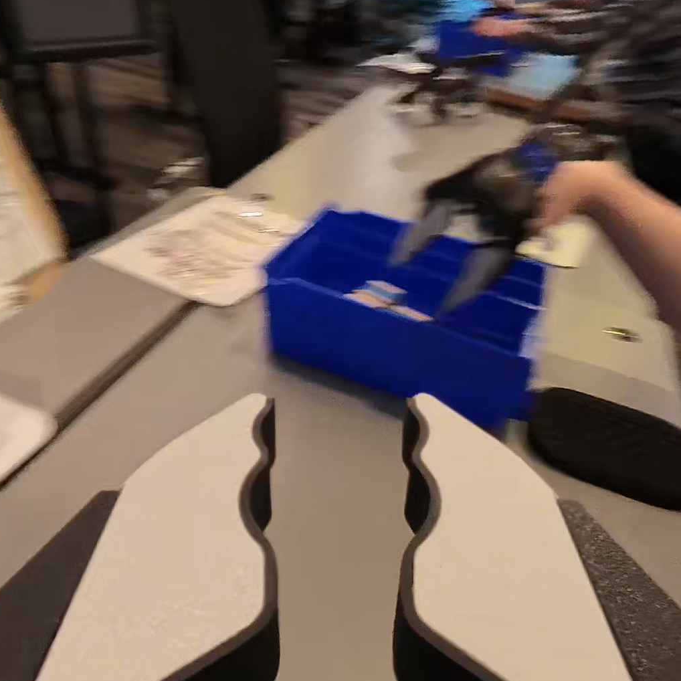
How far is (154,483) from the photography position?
9.2cm

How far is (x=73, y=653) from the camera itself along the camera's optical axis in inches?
2.39

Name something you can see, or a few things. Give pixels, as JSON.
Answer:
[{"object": "group", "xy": [386, 303]}]

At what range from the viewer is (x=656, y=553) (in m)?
0.446

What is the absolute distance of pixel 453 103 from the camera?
1.727 metres

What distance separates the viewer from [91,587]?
70mm

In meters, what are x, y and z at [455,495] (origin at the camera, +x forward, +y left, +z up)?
(0.091, -0.021, -0.028)

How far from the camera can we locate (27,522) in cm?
38.6

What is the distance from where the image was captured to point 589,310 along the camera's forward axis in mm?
809

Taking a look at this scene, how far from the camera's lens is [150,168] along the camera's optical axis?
286.5 cm

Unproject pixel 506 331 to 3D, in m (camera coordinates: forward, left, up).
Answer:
(0.697, -0.213, -0.001)
